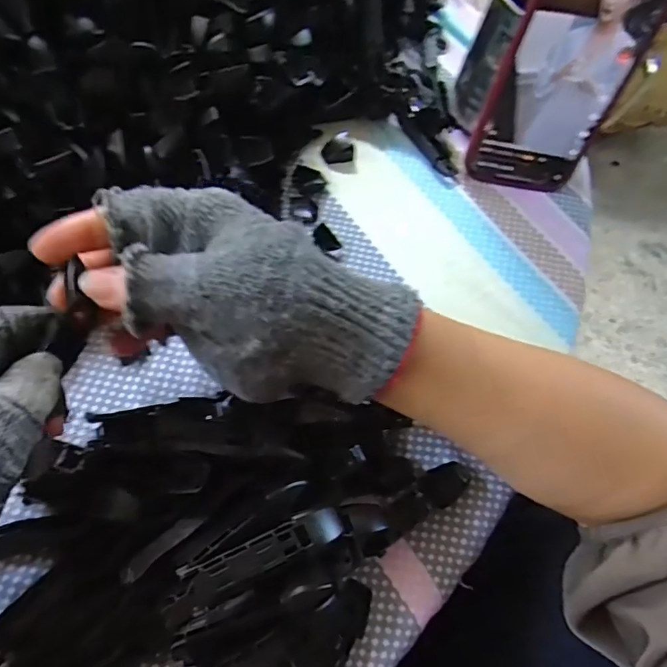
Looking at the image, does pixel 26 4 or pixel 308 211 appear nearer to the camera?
pixel 26 4

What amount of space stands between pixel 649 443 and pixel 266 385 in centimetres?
17.5

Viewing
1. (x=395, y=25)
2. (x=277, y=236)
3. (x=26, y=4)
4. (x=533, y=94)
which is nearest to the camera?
(x=277, y=236)

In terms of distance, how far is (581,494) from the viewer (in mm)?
270

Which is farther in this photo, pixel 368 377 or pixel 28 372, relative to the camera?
pixel 368 377

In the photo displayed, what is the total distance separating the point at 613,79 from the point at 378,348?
0.27 meters

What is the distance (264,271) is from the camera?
7.84 inches

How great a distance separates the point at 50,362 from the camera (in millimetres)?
188

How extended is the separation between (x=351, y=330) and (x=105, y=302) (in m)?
0.10

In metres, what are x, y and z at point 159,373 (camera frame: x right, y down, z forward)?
(-0.099, 0.023, 0.285)

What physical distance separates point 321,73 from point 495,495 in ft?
1.00

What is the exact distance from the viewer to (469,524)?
0.918 ft

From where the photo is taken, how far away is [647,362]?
145.7cm

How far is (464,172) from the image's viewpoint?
0.41 meters

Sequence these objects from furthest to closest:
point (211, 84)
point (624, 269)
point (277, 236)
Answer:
point (624, 269) > point (211, 84) > point (277, 236)

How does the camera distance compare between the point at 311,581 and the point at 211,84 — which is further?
the point at 211,84

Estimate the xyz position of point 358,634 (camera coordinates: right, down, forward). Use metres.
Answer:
(0.010, 0.139, 0.236)

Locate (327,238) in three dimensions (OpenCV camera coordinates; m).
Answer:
(-0.007, -0.060, 0.352)

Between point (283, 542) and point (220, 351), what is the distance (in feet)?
0.26

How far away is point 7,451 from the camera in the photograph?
16.4 centimetres

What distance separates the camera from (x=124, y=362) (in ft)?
0.94

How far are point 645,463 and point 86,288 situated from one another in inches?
10.03

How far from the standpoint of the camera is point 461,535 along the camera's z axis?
0.905 ft
